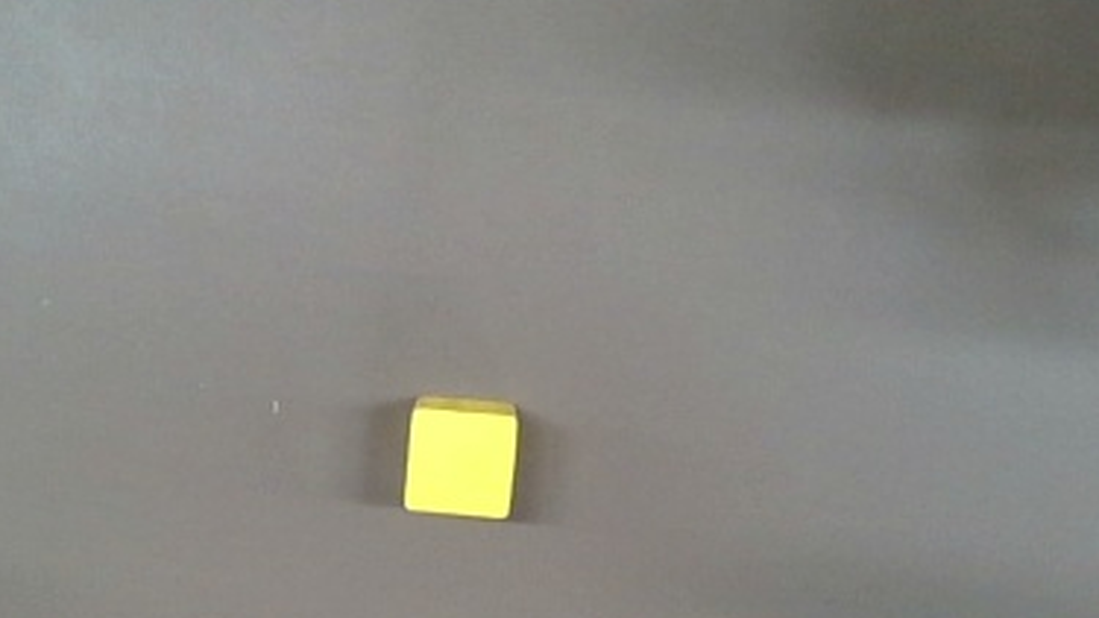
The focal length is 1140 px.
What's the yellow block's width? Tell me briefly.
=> The real width of the yellow block is roughly 49 millimetres.
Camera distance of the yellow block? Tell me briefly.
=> The range from the camera to the yellow block is 533 millimetres.
